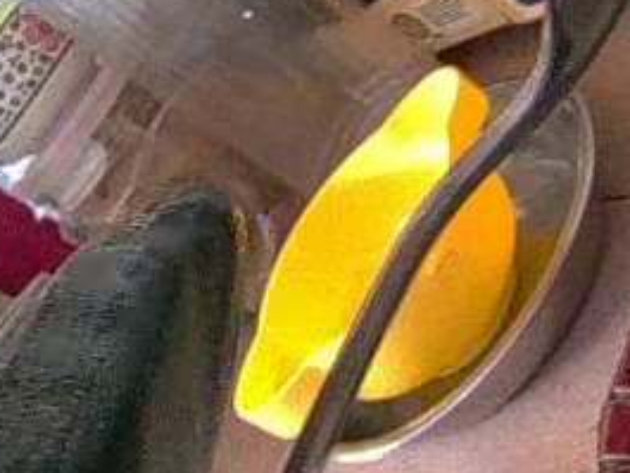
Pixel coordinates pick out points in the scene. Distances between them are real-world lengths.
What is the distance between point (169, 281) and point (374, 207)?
0.28 metres

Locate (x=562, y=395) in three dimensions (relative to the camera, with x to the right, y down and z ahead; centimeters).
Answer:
(7.6, 4.8, 29.1)

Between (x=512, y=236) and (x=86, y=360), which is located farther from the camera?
(x=512, y=236)

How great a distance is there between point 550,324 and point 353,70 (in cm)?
19.0

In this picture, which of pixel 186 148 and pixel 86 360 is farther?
pixel 186 148

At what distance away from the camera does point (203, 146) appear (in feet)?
1.52

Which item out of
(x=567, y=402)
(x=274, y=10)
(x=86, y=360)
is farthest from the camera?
(x=274, y=10)

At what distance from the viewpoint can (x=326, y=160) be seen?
46.9 centimetres

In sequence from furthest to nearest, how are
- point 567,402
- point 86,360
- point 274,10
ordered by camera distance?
1. point 274,10
2. point 567,402
3. point 86,360

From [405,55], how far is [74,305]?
1.263 feet

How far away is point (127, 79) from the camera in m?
0.46

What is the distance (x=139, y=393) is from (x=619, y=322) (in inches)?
9.69

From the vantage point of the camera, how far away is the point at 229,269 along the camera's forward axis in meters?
0.09

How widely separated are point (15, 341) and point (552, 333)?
0.24m

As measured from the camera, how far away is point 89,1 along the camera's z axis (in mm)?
416

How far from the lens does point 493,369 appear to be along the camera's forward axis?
288 mm

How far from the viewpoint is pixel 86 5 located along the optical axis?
41.8cm

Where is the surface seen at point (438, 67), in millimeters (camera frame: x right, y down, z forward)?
(59, -81, 447)

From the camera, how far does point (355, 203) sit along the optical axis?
1.196 feet

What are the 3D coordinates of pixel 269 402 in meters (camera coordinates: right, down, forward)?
(-0.014, 0.054, 0.318)

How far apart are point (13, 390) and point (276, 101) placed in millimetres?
392

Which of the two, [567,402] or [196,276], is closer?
[196,276]

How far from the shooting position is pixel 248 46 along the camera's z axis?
433 mm
